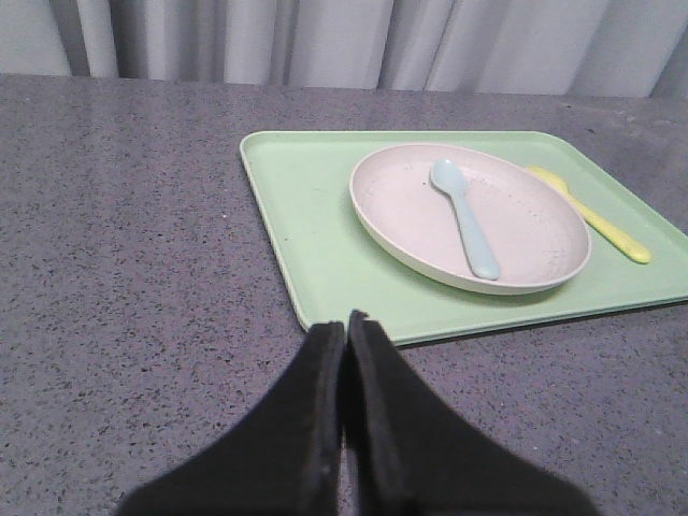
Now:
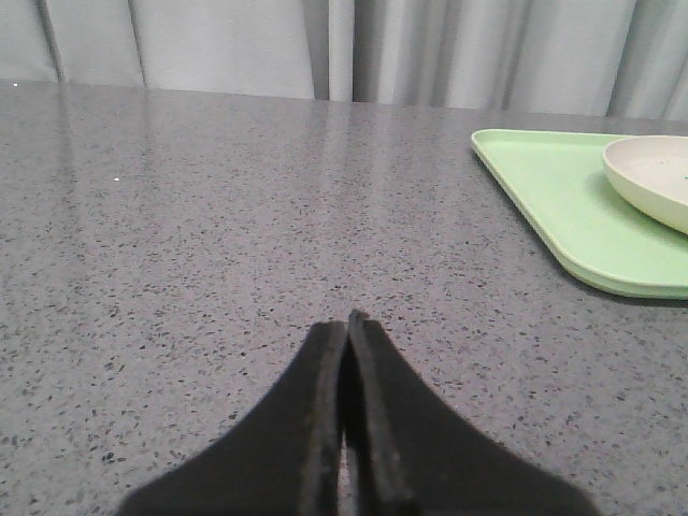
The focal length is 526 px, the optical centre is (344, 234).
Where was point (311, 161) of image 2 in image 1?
[62, 191]
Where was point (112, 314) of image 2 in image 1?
out of view
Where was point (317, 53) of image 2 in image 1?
[67, 22]
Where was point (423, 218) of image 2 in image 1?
[180, 270]
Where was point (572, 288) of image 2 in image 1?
hidden
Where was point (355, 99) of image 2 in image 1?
[121, 71]
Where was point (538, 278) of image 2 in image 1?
[277, 339]
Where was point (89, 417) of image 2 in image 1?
out of view
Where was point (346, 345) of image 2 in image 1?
on the gripper
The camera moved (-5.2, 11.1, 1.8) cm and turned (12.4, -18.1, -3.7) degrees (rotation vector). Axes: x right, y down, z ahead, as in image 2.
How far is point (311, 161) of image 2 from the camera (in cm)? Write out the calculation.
In image 1: (62, 191)
Lens distortion: small
Corrected for the turn = (62, 191) rotated by (-12.4, 18.1, 3.7) degrees = (250, 293)
Parallax in y = 293 - 161 = 132 px
Pixels from centre = 293 - 234 = 59 px
Depth = (focal length × move down - pixels from centre × move ahead) / parallax = (526 × 11.1 - 59 × 1.8) / 132 = (5838.6 - 106.2) / 132 = 5732.4 / 132 = 43.4 cm
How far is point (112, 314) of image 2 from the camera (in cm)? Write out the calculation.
In image 1: out of view, so can't triangulate
Depth ≈ 23.7 cm
